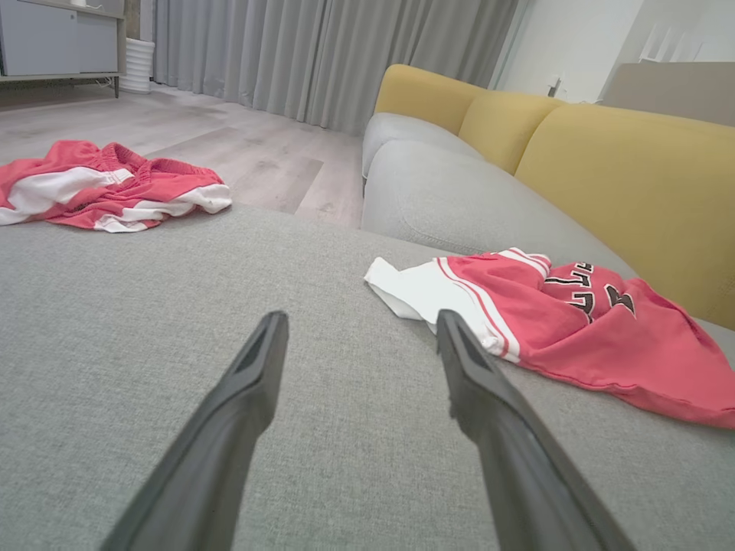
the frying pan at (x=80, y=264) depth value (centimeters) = No frying pan in this image
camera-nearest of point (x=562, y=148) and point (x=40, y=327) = point (x=40, y=327)
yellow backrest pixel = (x=674, y=175)
